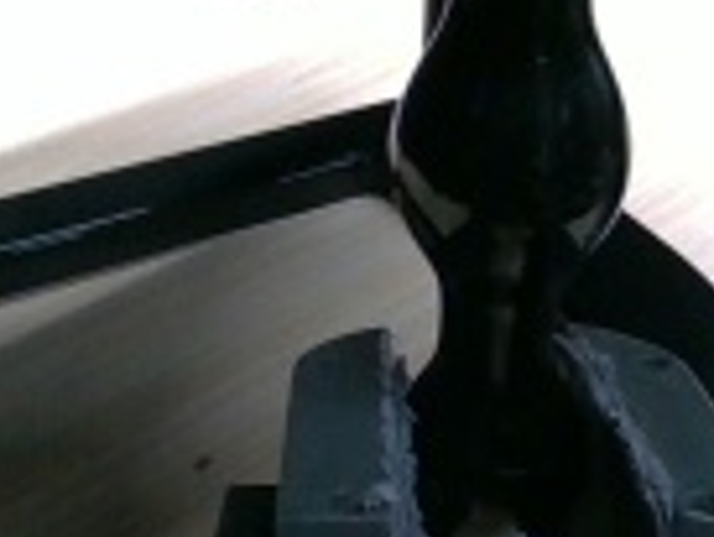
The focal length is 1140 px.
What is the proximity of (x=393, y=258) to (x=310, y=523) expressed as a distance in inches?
9.27

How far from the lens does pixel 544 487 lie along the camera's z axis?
0.094 metres

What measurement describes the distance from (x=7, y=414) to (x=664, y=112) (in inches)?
9.12

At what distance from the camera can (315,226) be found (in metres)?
0.323

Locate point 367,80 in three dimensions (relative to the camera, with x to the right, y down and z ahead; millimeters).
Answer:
(4, -65, 400)

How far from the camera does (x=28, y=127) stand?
1.236 ft

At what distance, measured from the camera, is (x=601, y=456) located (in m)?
0.088

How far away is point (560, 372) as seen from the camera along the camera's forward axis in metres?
0.096

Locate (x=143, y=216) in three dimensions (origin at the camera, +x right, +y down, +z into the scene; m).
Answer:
(-0.059, -0.014, 0.318)

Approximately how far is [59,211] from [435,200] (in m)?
0.244

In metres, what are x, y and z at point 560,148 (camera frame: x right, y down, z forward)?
(0.015, -0.009, 0.083)

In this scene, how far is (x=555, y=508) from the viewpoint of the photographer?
0.312 ft

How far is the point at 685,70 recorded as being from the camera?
1.310 feet

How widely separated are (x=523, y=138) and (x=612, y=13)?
14.98 inches

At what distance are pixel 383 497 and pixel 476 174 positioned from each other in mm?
25

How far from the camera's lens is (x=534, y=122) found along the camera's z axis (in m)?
0.083

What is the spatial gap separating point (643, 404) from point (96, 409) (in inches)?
7.60

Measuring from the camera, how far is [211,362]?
0.904ft
